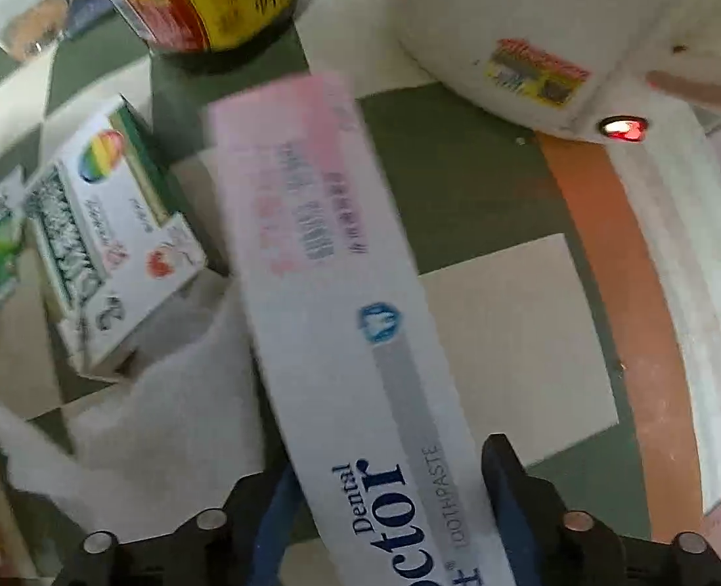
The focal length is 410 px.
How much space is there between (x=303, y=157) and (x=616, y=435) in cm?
13.2

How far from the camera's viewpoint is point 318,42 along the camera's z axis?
0.459 ft

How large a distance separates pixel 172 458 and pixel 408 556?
0.249 ft

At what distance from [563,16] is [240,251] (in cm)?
11.9

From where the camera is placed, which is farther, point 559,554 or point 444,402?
point 444,402

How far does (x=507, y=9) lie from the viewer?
0.335ft

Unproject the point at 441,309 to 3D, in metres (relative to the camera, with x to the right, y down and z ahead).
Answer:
(0.024, 0.005, 0.121)

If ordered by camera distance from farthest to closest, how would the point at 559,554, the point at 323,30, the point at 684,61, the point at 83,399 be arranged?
the point at 323,30
the point at 83,399
the point at 684,61
the point at 559,554

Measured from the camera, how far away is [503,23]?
0.108m

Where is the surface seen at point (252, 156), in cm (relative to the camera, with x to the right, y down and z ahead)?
(-3.1, -3.9, 10.9)

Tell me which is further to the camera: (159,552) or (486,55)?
(486,55)

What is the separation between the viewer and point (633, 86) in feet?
0.343

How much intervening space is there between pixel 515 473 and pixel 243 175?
0.105 m

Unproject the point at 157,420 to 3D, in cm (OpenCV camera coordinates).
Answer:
(-6.4, 3.7, 11.1)

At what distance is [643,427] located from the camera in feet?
0.362

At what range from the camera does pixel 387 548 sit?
85 millimetres

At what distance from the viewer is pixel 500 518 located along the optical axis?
0.081 meters

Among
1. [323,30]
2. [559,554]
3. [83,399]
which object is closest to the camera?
[559,554]

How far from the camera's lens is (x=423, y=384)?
96 millimetres

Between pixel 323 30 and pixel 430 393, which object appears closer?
pixel 430 393

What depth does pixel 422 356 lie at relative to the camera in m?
0.098

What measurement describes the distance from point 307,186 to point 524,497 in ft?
0.306

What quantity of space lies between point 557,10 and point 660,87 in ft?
0.153
